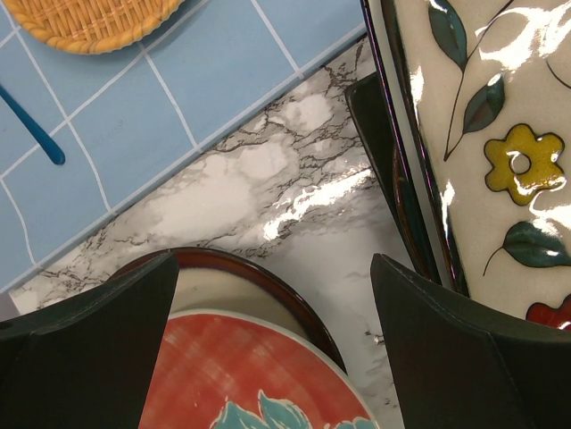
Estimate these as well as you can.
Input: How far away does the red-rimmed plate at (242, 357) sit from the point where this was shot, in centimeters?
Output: 21.4 cm
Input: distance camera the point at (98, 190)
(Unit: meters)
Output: 0.261 m
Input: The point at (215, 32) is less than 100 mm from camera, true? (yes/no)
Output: no
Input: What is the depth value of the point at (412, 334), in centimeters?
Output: 10.2 cm
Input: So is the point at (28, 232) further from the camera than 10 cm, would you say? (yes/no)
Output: yes
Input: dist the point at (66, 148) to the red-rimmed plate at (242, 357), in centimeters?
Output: 20.6 cm
